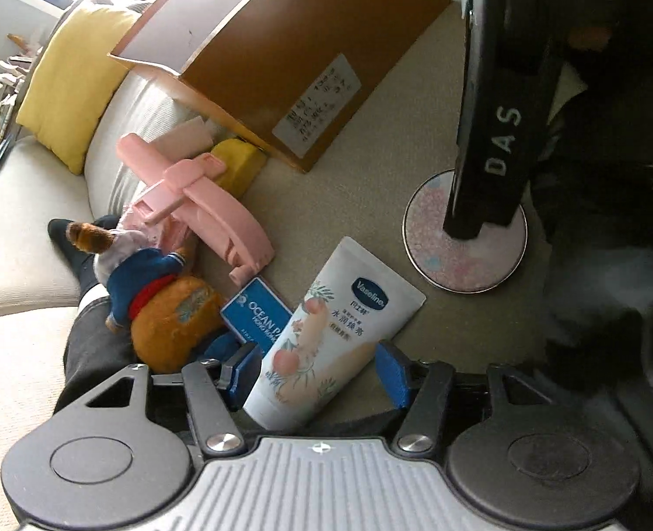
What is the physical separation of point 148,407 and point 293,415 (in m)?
0.105

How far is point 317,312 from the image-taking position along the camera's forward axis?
17.4cm

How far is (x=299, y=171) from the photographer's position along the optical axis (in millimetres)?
220

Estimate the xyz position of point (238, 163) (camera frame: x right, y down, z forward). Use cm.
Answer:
(-6.5, -7.5, 22.4)

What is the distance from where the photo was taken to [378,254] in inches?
7.17

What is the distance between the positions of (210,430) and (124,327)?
0.167m

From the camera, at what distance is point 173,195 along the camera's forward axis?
19.6 cm

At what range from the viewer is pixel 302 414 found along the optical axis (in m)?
0.162

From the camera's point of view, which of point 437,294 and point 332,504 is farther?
point 437,294

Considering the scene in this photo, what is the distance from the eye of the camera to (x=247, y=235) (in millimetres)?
194

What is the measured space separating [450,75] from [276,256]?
17.5 cm

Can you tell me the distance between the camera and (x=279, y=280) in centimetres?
20.7

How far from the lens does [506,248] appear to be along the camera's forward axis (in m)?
0.151

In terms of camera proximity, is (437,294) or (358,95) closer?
(437,294)

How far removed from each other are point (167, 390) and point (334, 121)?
190 millimetres

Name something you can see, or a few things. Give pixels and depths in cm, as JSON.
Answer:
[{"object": "plush toy", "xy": [153, 297], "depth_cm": 18.7}, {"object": "white Vaseline tube", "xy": [332, 332], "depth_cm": 16.9}, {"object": "yellow cushion", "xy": [74, 83], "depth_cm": 52.9}, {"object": "box", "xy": [284, 66], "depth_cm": 15.6}, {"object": "blue Ocean Park card", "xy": [258, 315], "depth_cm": 19.7}]

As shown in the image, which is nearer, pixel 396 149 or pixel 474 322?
pixel 474 322

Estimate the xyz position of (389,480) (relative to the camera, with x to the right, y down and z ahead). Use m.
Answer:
(0.012, 0.039, 0.049)
